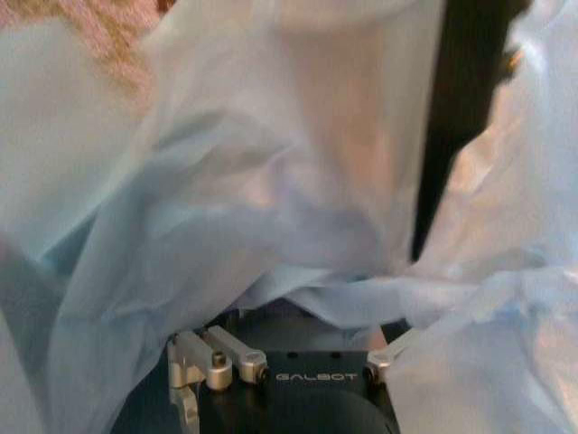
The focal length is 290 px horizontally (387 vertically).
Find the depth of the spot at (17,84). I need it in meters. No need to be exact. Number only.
0.28
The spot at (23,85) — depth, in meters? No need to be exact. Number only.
0.28
